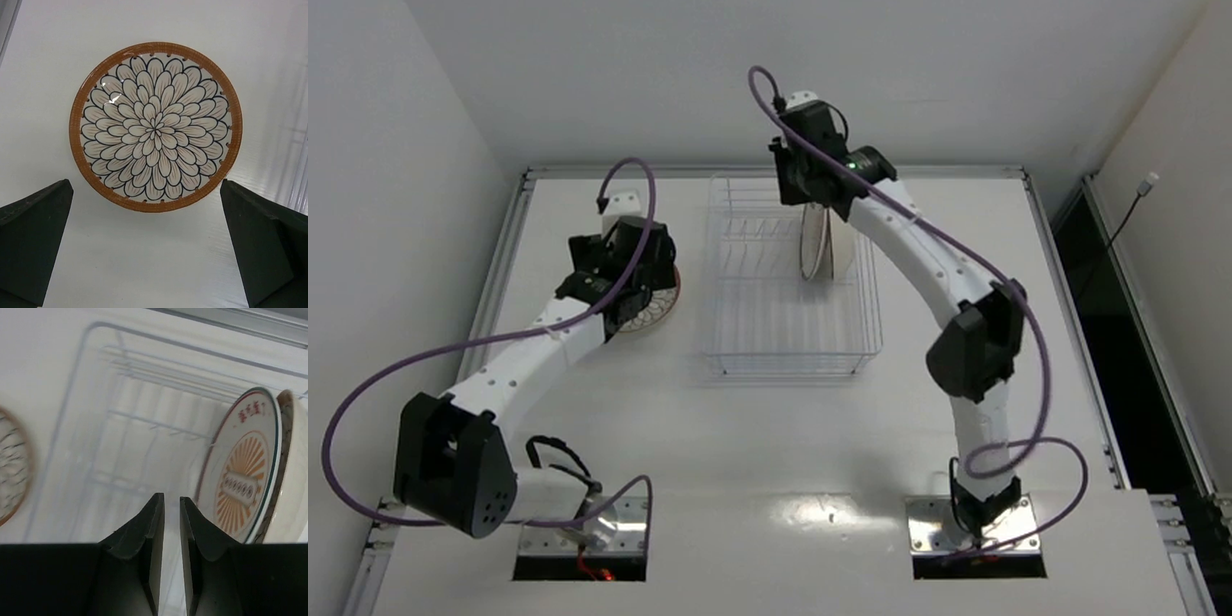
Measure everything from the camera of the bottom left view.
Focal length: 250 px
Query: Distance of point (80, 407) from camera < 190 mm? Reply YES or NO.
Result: NO
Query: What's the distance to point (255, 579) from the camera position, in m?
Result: Roughly 0.030 m from the viewpoint.
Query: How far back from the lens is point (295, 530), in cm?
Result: The depth is 19.1 cm.
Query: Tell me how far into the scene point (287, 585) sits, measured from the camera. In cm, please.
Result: That's 2.9 cm.
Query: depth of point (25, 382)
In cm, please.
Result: Depth: 42.2 cm.
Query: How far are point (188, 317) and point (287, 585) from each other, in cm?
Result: Best guess: 44.7 cm.
